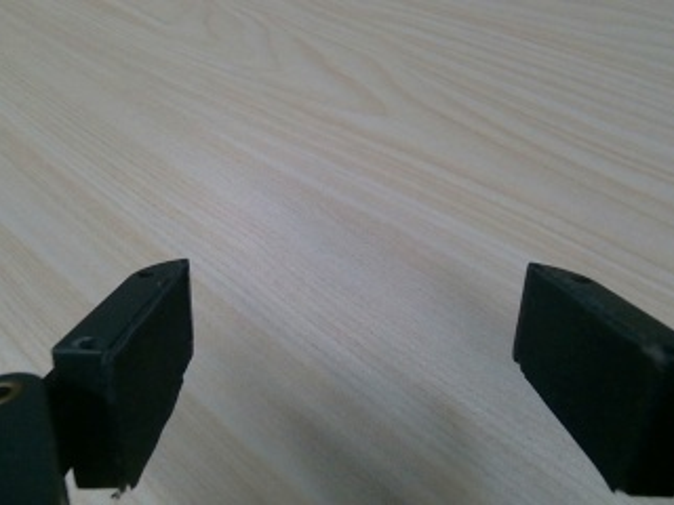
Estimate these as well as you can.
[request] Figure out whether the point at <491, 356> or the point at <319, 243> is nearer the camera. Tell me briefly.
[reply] That's the point at <491, 356>.
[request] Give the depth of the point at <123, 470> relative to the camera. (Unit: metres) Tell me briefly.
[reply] Approximately 0.065 metres.
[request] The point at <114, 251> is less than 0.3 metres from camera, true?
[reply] yes
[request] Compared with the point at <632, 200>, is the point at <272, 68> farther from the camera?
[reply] yes
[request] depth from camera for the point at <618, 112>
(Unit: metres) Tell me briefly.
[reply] It's roughly 0.192 metres from the lens.
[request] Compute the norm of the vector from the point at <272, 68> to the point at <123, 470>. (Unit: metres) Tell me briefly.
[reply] Somewhere around 0.184 metres.
